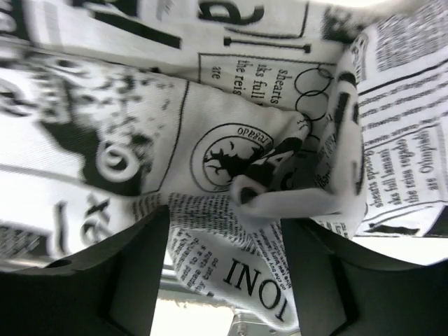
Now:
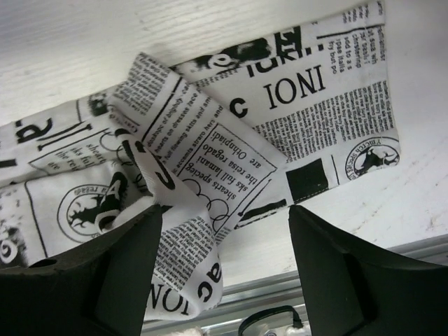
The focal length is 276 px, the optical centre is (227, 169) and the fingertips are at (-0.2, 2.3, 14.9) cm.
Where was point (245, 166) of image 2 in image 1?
[418, 181]
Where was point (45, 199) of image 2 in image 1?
[198, 117]
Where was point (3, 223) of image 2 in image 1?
[131, 122]
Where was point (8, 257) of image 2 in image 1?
[119, 172]
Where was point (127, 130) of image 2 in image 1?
[354, 80]
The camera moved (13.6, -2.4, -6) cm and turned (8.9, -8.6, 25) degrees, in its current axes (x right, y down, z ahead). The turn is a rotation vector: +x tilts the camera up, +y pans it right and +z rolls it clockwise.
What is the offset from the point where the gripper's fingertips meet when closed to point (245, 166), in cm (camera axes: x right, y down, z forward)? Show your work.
Same point in image 1: (418, 181)
Lens distortion: small
Without the rotation = (418, 181) rotated by (-8.9, 8.6, -25) degrees = (479, 125)
Disparity in x = 479 - 245 = 234 px
Pixels from centre = 479 - 227 = 252 px
Depth = (focal length * move right - pixels from centre * move ahead) / disparity = (276 * 13.6 - 252 * (-6)) / 234 = (3753.6 - (-1512)) / 234 = 5265.6 / 234 = 22.5 cm
Right of the camera = (x - centre x) * depth / focal length = (245 - 227) * 22.5 / 276 = 1.5 cm
Down from the camera = (y - centre y) * depth / focal length = (166 - 169) * 22.5 / 276 = -0.2 cm
From the fingertips = (right, down, depth) - fingertips = (1.5, -0.2, 22.5) - (-0.2, 2.3, 14.9) = (1.7, -2.5, 7.6) cm
Between the fingers? no
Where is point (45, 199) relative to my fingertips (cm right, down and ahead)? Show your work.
Same point in image 1: (198, 117)
Lens distortion: small
Without the rotation = (198, 117) rotated by (-8.9, 8.6, -25) degrees = (229, 167)
Disparity in x = 229 - 45 = 184 px
Pixels from centre = 229 - 227 = 2 px
Depth = (focal length * move right - pixels from centre * move ahead) / disparity = (276 * 13.6 - 2 * (-6)) / 184 = (3753.6 - (-12)) / 184 = 3765.6 / 184 = 20.5 cm
Right of the camera = (x - centre x) * depth / focal length = (45 - 227) * 20.5 / 276 = -13.5 cm
Down from the camera = (y - centre y) * depth / focal length = (199 - 169) * 20.5 / 276 = 2.2 cm
From the fingertips = (right, down, depth) - fingertips = (-13.5, 2.2, 20.5) - (-0.2, 2.3, 14.9) = (-13.3, -0.1, 5.6) cm
Between the fingers? no
